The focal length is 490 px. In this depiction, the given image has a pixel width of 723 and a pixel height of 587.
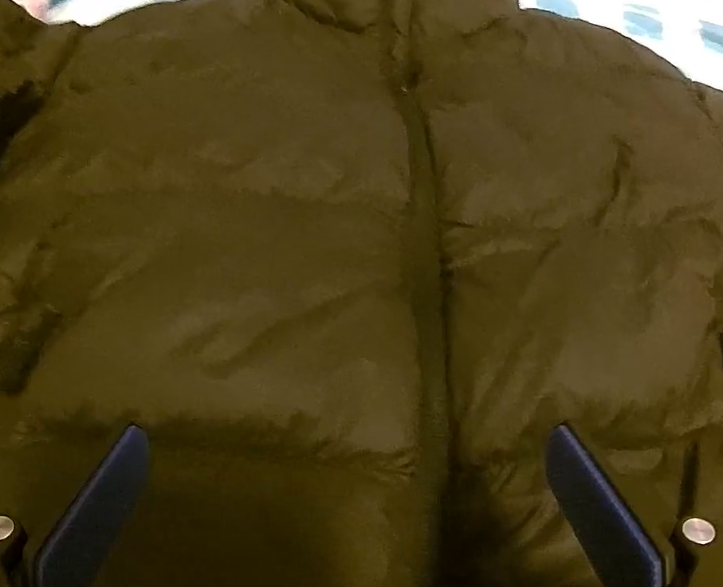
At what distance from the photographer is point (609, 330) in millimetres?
165

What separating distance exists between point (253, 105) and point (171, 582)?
0.222 m

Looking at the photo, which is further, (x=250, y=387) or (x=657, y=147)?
(x=657, y=147)

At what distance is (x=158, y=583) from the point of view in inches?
4.26

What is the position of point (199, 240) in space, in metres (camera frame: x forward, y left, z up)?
(0.172, 0.059, 0.019)

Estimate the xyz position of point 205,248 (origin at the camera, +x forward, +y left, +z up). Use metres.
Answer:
(0.170, 0.056, 0.016)

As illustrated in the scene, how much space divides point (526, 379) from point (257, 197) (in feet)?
0.404

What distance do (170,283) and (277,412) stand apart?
5.8cm

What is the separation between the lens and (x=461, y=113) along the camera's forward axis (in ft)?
0.878

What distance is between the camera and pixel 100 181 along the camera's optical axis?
0.187 metres

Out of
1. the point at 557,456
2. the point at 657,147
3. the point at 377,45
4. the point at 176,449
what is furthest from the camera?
the point at 377,45

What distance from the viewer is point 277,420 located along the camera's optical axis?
0.139 m

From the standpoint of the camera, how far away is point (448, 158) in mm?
231

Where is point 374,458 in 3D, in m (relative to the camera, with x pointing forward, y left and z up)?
(0.139, -0.004, -0.048)

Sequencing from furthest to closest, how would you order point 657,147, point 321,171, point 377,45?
point 377,45, point 657,147, point 321,171

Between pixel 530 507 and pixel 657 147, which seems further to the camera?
pixel 657 147

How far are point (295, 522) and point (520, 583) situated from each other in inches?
2.67

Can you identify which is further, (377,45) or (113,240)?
(377,45)

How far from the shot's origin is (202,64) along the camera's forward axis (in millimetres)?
270

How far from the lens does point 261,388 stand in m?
0.143

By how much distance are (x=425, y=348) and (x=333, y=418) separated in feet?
0.140

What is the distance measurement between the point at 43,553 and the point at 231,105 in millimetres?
230

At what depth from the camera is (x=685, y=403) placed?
0.518 ft
